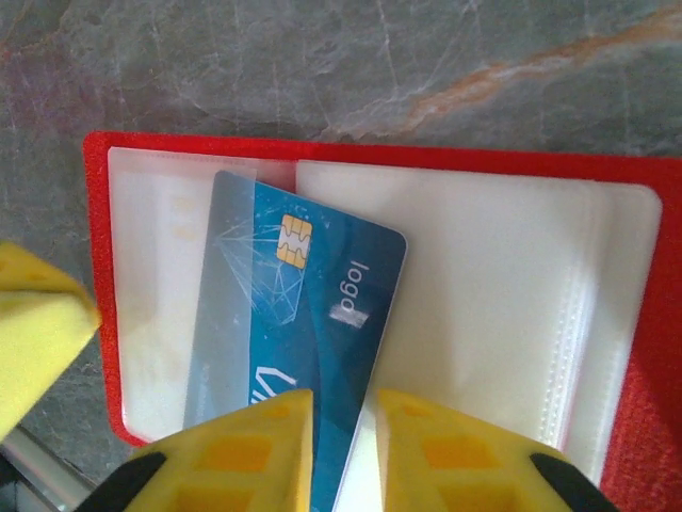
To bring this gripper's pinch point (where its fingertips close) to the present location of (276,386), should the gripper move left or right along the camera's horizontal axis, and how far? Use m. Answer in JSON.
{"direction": "left", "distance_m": 0.018}

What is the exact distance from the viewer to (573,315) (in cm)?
7.4

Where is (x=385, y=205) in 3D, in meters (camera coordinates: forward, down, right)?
(0.086, -0.010, 0.008)

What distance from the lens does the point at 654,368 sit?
0.07 meters

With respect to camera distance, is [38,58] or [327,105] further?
[38,58]

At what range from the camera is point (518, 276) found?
77 millimetres

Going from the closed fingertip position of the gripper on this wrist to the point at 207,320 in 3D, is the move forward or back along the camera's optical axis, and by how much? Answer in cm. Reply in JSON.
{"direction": "forward", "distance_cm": 2.2}

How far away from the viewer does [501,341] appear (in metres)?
0.08

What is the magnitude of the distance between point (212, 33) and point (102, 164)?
51mm

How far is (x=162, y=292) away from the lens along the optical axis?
0.407 ft

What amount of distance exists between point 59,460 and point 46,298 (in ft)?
0.50

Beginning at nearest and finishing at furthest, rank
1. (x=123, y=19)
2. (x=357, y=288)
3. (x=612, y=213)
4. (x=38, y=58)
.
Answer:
(x=612, y=213)
(x=357, y=288)
(x=123, y=19)
(x=38, y=58)

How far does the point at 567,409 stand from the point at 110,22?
172 mm

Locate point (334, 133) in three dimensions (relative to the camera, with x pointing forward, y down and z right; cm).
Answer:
(10.3, -2.9, -0.3)

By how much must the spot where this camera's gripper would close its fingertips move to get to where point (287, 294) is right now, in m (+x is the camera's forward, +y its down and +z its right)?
(0.005, -0.025, -0.014)

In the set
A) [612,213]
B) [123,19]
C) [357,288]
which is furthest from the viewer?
[123,19]

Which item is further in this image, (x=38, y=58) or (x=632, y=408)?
(x=38, y=58)

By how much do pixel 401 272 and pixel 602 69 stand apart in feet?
0.17

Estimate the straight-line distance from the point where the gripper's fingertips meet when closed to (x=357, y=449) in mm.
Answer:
13

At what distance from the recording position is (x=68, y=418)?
19.5 centimetres

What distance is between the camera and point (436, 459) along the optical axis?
0.235 ft

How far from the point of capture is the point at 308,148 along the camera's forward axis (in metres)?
0.10

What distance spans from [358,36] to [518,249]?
0.06m

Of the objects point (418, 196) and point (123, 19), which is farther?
point (123, 19)

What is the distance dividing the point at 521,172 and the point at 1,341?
4.74 inches

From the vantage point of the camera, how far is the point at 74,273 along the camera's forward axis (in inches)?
6.84

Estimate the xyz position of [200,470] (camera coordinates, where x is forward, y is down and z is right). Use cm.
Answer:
(6.1, 3.2, -2.1)
